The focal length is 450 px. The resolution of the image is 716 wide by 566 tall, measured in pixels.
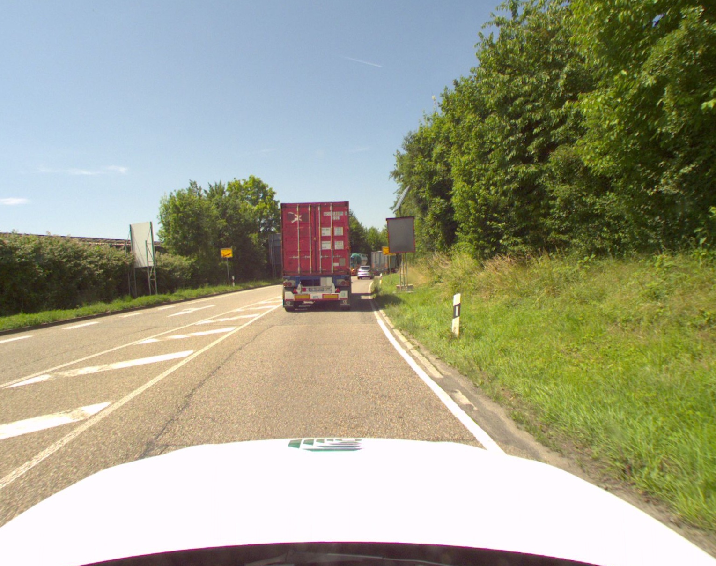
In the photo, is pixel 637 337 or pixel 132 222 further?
pixel 132 222

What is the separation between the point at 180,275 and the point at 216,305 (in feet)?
38.8

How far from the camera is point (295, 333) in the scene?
35.1ft

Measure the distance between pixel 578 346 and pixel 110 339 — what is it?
9.38 m

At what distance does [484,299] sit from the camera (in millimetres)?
14279

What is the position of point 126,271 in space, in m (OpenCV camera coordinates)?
(-12.06, -0.59, 22.46)

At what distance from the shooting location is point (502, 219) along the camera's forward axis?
48.8 feet

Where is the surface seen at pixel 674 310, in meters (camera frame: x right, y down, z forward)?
(4.39, 0.38, 6.83)

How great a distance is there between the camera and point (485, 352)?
23.1 feet

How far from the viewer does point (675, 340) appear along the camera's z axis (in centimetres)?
616

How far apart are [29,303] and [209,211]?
22.5 metres

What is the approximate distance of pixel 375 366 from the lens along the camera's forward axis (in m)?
6.98

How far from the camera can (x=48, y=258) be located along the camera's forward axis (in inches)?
656

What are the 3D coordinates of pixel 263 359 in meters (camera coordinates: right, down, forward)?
(-1.62, 1.26, 7.56)

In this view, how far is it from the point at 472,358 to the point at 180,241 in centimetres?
3019

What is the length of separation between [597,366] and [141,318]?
1293 cm

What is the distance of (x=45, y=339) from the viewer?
393 inches

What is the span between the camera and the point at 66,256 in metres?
18.0

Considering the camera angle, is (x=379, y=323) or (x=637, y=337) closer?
(x=637, y=337)

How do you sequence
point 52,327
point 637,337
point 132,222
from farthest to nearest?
point 132,222
point 52,327
point 637,337

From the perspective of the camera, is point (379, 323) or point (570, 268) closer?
point (570, 268)

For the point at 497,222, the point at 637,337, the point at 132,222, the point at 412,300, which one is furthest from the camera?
the point at 132,222

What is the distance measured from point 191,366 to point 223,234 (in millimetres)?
40322
